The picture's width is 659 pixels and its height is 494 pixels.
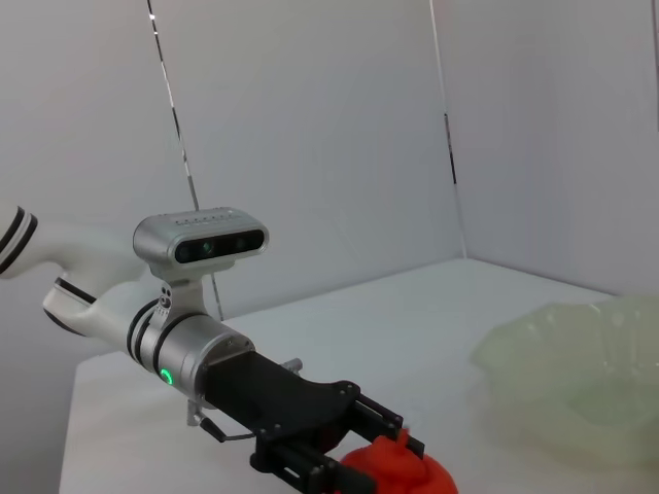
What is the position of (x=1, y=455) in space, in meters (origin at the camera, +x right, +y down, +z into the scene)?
(-0.454, 0.281, 0.851)

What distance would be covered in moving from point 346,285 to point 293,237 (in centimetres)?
11.6

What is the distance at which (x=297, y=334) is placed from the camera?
77.9 centimetres

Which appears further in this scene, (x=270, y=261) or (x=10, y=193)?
(x=270, y=261)

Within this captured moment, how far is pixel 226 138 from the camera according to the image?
885 millimetres

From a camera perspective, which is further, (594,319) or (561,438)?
(594,319)

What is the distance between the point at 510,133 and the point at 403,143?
0.600 ft

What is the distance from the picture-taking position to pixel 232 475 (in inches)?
18.94

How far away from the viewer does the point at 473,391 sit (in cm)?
55.0

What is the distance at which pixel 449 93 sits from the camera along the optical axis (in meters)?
0.95

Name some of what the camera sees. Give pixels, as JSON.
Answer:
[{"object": "orange", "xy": [396, 470]}]

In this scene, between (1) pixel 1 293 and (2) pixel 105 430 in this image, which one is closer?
(2) pixel 105 430

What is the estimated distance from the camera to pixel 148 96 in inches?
33.33

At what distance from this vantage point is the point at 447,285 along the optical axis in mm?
879

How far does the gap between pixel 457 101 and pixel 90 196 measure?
1.779ft

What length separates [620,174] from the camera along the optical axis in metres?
0.67

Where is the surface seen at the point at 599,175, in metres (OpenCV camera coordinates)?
(0.293, -0.081, 0.700)

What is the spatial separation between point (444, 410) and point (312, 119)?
1.717ft
